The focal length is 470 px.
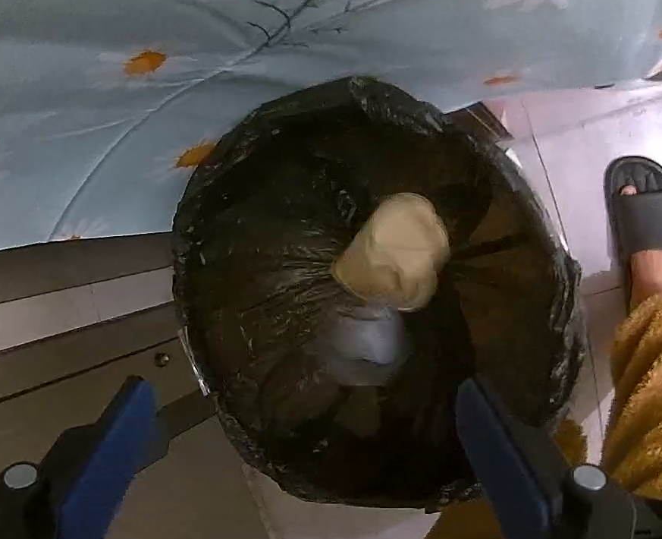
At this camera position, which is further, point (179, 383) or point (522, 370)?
point (179, 383)

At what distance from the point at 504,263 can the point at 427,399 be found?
0.384 ft

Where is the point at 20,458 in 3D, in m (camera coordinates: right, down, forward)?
(-0.512, 0.319, 0.604)

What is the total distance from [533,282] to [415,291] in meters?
0.102

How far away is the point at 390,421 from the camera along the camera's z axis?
331 mm

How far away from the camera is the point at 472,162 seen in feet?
0.835

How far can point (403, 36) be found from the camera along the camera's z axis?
0.165 meters

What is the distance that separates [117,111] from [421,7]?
12.5 centimetres

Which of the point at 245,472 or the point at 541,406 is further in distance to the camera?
the point at 245,472

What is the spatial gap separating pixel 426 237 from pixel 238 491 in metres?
0.938

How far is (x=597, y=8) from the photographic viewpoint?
5.81 inches

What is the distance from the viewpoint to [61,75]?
120mm

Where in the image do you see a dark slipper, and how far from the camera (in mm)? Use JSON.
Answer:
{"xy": [645, 215], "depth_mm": 585}

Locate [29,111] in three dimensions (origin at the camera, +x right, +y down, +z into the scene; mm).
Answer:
(-106, -56, 133)

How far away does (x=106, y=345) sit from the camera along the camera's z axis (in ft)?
2.655

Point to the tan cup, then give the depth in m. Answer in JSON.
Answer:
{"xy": [395, 250], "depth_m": 0.328}

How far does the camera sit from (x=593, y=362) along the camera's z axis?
26.61 inches

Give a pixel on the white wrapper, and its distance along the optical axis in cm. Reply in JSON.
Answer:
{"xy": [368, 341], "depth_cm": 36.9}

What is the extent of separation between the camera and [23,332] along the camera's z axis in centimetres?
65.9

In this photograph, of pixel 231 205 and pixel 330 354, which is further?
pixel 330 354
